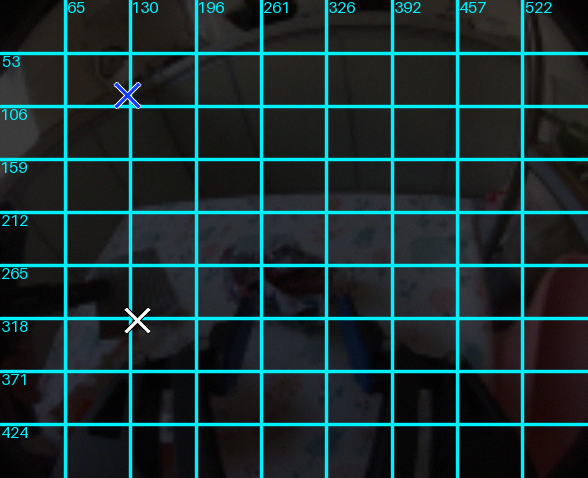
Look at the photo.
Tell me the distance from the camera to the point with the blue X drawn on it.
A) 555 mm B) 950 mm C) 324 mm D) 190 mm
A)
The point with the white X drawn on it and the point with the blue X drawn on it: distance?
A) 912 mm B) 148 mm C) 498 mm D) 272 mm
A)
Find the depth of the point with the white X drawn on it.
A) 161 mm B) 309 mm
A)
